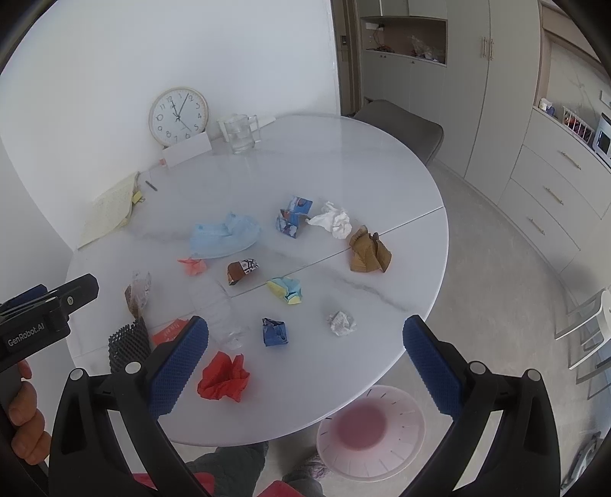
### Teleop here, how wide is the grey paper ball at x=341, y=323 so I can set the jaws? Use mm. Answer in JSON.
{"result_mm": 37}

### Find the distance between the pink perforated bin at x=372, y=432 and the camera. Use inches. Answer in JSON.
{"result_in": 20.5}

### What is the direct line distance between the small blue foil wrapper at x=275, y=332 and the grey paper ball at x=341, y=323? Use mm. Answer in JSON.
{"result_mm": 95}

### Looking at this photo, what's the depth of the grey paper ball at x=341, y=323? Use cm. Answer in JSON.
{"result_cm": 32.0}

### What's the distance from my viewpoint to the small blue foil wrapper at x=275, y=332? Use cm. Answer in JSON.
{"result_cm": 32.6}

